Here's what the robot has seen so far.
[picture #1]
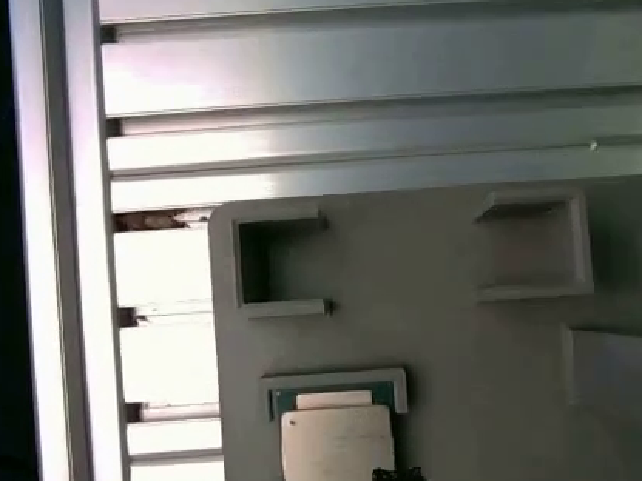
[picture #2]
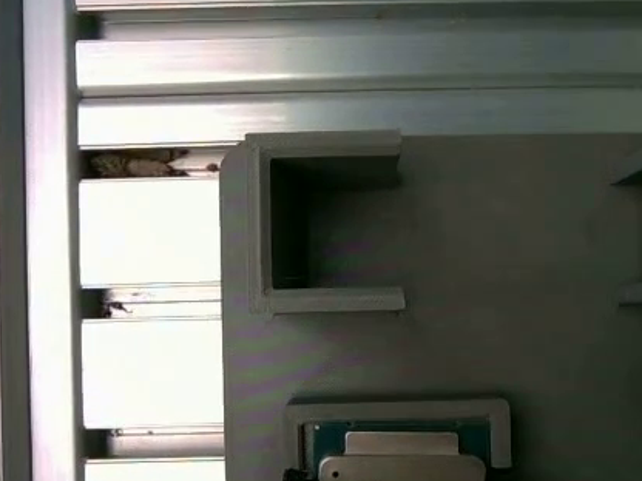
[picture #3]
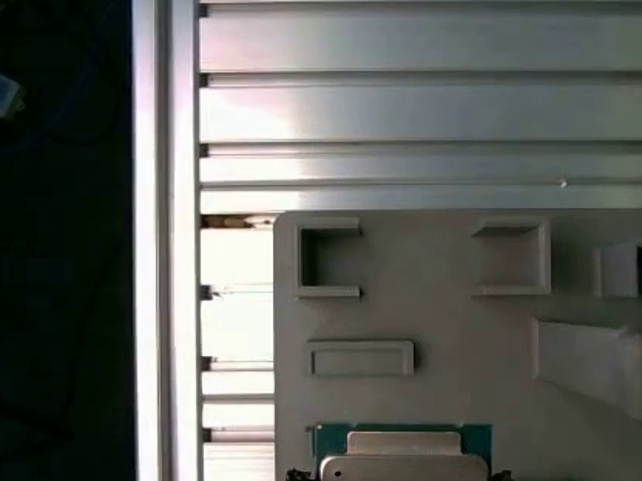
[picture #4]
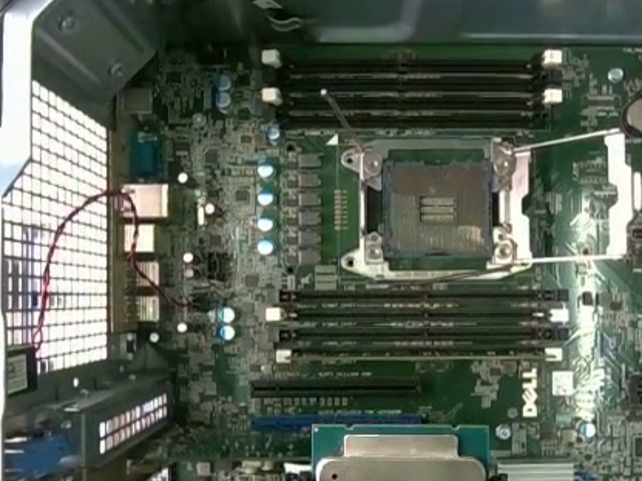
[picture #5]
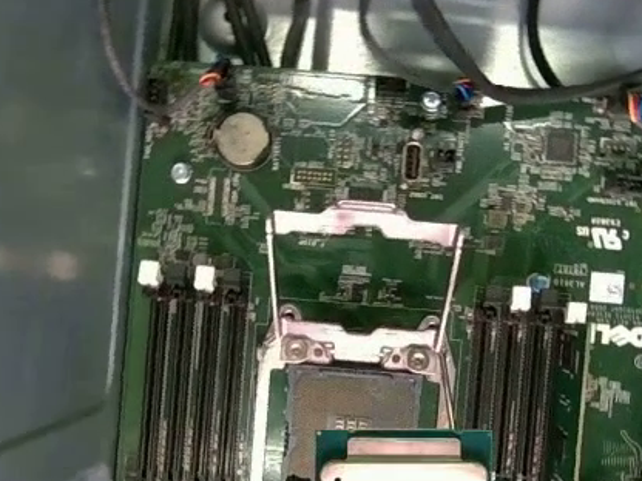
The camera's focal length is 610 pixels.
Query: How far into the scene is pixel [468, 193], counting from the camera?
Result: Close to 23.8 cm.
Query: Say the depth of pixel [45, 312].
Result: Pixel [45, 312] sits about 18.8 cm away.
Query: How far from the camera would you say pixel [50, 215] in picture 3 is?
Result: Roughly 120.4 cm.
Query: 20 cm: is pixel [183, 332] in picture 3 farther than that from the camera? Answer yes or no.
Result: yes
